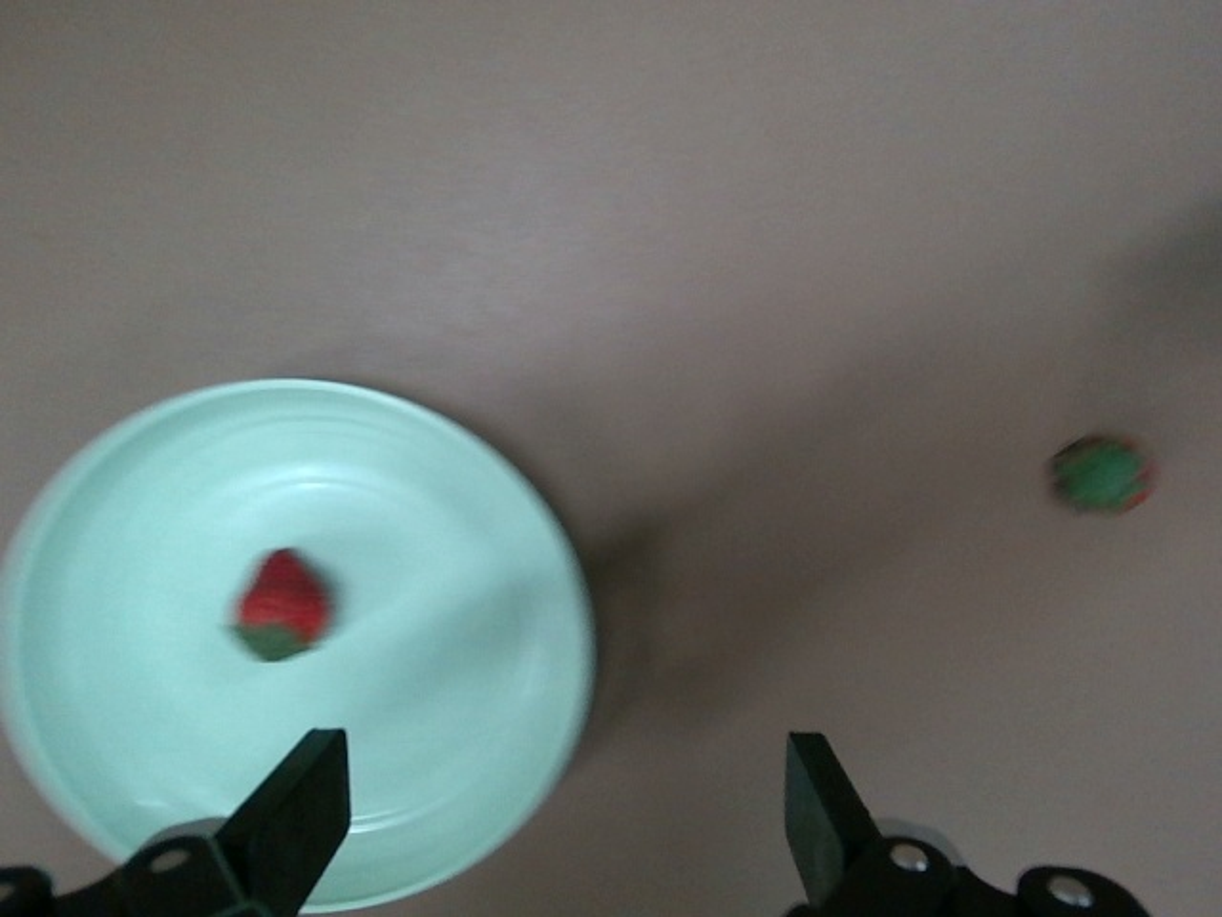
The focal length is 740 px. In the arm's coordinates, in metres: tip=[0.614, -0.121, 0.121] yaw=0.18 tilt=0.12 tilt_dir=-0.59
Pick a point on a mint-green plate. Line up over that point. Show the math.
Mint-green plate: at (451, 669)
Where the gripper would land: (563, 590)
Error right in the image ≈ -0.044 m
Error up in the image ≈ -0.035 m
Image right, in the arm's axes = (cos(yaw), sin(yaw)) = (cos(0.18), sin(0.18)) = (0.984, 0.179)
Image up, in the arm's axes = (-sin(yaw), cos(yaw)) = (-0.179, 0.984)
Move = error right * image right + error up * image up = -0.044 * (0.984, 0.179) + (-0.035) * (-0.179, 0.984) = (-0.037, -0.042) m
Goal = tip + move = (0.614, -0.121) + (-0.037, -0.042) = (0.577, -0.163) m
Distance to move = sqrt((-0.037)^2 + (-0.042)^2) = 0.056 m
Already lined up (within 0.02 m)? 0.056 >= 0.02, so no
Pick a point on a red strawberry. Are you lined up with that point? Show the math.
Red strawberry: at (287, 602)
Where the gripper would land: (563, 590)
Error right in the image ≈ -0.094 m
Error up in the image ≈ 0.003 m
Image right, in the arm's axes = (cos(yaw), sin(yaw)) = (cos(0.18), sin(0.18)) = (0.984, 0.179)
Image up, in the arm's axes = (-sin(yaw), cos(yaw)) = (-0.179, 0.984)
Move = error right * image right + error up * image up = -0.094 * (0.984, 0.179) + 0.003 * (-0.179, 0.984) = (-0.093, -0.014) m
Goal = tip + move = (0.614, -0.121) + (-0.093, -0.014) = (0.521, -0.135) m
Distance to move = sqrt((-0.093)^2 + (-0.014)^2) = 0.094 m
Lined up (within 0.02 m)? 0.094 >= 0.02, so no
